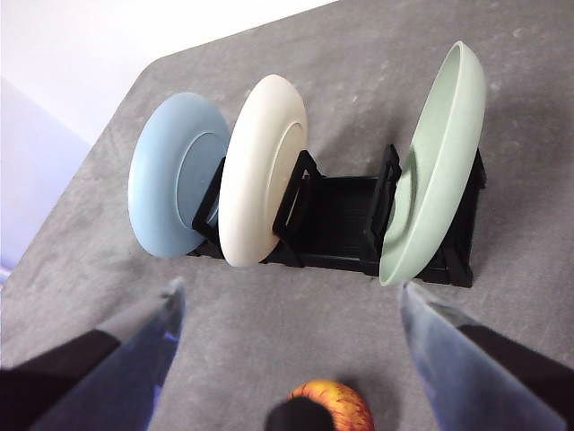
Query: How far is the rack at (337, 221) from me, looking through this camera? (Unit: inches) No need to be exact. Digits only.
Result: 18
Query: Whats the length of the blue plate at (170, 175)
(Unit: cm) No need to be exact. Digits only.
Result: 18
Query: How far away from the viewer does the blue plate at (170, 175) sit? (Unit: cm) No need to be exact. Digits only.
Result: 42
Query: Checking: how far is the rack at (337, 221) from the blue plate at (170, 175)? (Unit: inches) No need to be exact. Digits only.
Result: 7
